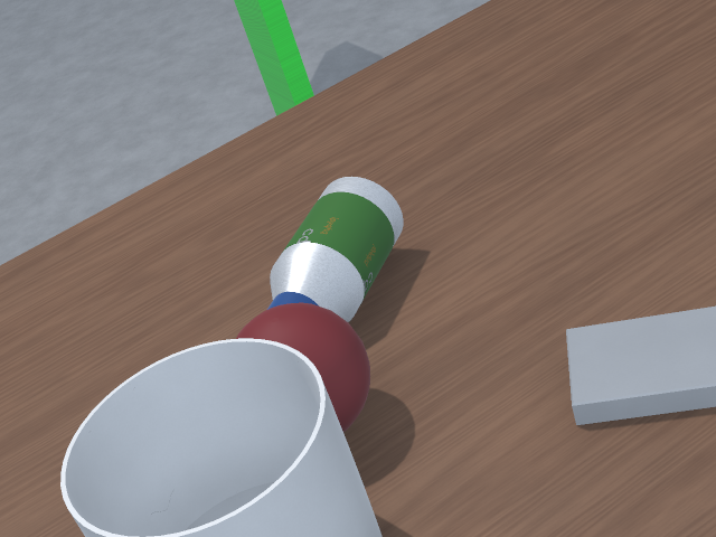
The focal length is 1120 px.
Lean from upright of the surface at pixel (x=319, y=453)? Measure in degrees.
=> 0°
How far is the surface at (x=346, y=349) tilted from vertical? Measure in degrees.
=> 27°
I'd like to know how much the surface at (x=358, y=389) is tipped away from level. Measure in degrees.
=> 85°
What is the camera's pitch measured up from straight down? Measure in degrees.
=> 57°
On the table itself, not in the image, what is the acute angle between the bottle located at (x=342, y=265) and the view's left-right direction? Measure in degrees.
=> 68°
